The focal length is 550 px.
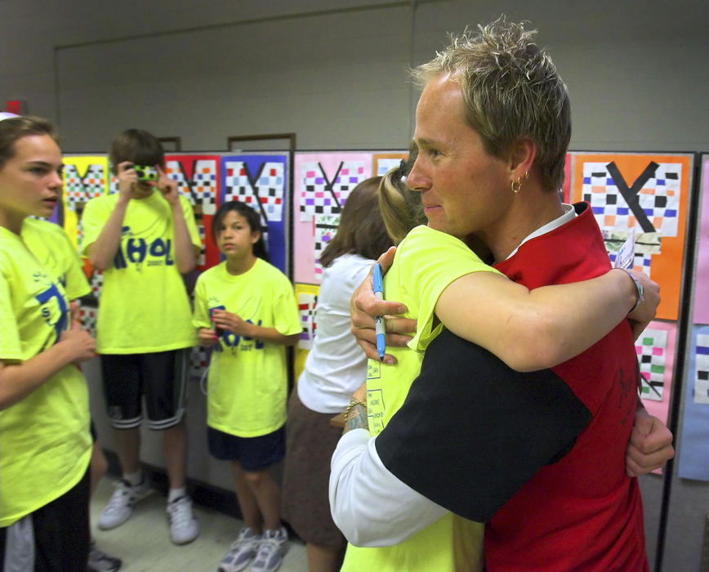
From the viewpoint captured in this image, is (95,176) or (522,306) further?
(95,176)

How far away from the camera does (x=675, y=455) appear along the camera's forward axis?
2.07 metres

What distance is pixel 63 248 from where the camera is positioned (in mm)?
2389

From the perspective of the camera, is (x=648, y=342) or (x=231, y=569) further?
(x=231, y=569)

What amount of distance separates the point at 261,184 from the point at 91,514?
2.09m

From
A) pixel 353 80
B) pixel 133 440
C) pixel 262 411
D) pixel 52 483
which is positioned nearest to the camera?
pixel 52 483

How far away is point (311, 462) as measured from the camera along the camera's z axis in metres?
2.04

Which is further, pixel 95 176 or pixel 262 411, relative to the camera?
pixel 95 176

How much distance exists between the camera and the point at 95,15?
15.2 feet

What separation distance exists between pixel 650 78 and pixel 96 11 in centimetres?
427

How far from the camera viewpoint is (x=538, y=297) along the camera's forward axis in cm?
68

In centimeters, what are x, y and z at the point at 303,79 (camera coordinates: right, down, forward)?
(-35, -143, 381)

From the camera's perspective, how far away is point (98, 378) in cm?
344

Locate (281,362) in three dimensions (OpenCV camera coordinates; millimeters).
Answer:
(-347, 363, 2617)

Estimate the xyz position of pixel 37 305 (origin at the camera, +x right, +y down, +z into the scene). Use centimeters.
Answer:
(-98, 6, 170)

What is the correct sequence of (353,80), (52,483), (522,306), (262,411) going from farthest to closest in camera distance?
(353,80) > (262,411) > (52,483) > (522,306)

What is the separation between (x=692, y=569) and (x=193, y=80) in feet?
13.9

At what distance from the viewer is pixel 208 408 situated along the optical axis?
271cm

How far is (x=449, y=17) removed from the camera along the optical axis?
3297 millimetres

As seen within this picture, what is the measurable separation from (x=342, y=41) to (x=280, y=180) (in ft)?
4.94

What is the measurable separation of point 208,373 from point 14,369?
4.00 feet

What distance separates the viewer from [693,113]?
9.54ft

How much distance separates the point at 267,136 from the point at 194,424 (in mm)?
2066
